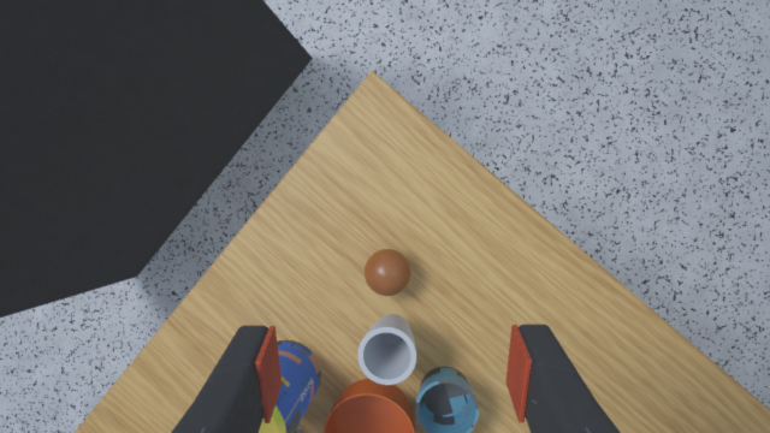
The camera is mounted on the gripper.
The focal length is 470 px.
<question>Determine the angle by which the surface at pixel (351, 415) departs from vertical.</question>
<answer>approx. 90 degrees</answer>
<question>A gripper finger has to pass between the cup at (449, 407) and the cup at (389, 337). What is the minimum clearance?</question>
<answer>approx. 2.7 cm</answer>
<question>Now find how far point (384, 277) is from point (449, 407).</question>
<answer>approx. 14.7 cm</answer>
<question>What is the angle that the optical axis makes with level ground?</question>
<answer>approx. 84 degrees</answer>
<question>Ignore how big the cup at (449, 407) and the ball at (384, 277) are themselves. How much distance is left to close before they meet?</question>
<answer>approx. 8.1 cm</answer>
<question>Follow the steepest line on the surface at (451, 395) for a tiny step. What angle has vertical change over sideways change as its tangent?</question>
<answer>approx. 0 degrees</answer>
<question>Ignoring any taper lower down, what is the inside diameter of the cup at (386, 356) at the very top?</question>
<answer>approx. 3.9 cm</answer>
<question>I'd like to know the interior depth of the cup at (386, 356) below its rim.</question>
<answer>approx. 6.5 cm</answer>
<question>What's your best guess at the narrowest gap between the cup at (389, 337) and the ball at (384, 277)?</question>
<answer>approx. 1.9 cm</answer>
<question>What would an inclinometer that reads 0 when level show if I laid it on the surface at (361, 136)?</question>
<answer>approx. 0 degrees</answer>
